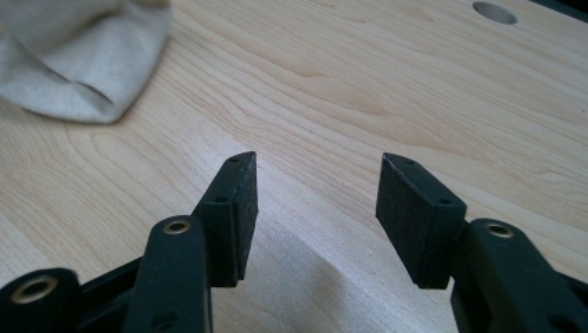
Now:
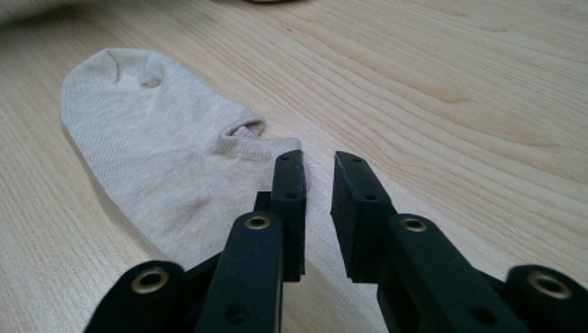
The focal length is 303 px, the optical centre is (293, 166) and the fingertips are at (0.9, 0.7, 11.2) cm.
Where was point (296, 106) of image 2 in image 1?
[151, 73]
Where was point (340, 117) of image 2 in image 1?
[195, 85]
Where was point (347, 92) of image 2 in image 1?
[208, 63]
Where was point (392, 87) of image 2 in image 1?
[253, 61]
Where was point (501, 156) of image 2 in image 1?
[340, 120]
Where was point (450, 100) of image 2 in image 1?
[304, 74]
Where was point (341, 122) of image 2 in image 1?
[196, 89]
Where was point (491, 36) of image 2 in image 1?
[351, 25]
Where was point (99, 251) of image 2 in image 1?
out of view
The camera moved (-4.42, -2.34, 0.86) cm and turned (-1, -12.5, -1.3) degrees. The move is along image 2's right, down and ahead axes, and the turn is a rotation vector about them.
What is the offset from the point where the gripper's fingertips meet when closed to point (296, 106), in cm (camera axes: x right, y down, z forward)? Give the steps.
Same point in image 1: (151, 73)
Lens distortion: small
With the camera's turn undone = (151, 73) rotated by (1, 12.5, 1.3) degrees = (227, 72)
Disparity in x = 227 − 296 = -69 px
Pixels from centre = 227 − 293 = -66 px
Depth = (focal length × move right − pixels from centre × move ahead) / disparity = (303 × (-4.42) − (-66) × 0.86) / (-69) = (-1339.26 − (-56.76)) / (-69) = -1282.5 / (-69) = 18.6 cm
Right of the camera = (x − centre x) × depth / focal length = (296 − 293) × 18.6 / 303 = 0.2 cm
Down from the camera = (y − centre y) × depth / focal length = (106 − 166) × 18.6 / 303 = -3.7 cm
From the fingertips = (right, down, depth) − fingertips = (0.2, -3.7, 18.6) − (0.9, 0.7, 11.2) = (-0.7, -4.4, 7.4) cm
Between the fingers? no
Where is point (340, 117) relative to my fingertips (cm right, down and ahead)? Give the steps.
Same point in image 1: (195, 85)
Lens distortion: small
With the camera's turn undone = (195, 85) rotated by (1, 12.5, 1.3) degrees = (266, 82)
Disparity in x = 266 − 340 = -74 px
Pixels from centre = 266 − 293 = -27 px
Depth = (focal length × move right − pixels from centre × move ahead) / disparity = (303 × (-4.42) − (-27) × 0.86) / (-74) = (-1339.26 − (-23.22)) / (-74) = -1316.04 / (-74) = 17.8 cm
Right of the camera = (x − centre x) × depth / focal length = (340 − 293) × 17.8 / 303 = 2.8 cm
Down from the camera = (y − centre y) × depth / focal length = (117 − 166) × 17.8 / 303 = -2.9 cm
From the fingertips = (right, down, depth) − fingertips = (2.8, -2.9, 17.8) − (0.9, 0.7, 11.2) = (1.9, -3.6, 6.6) cm
Between the fingers? no
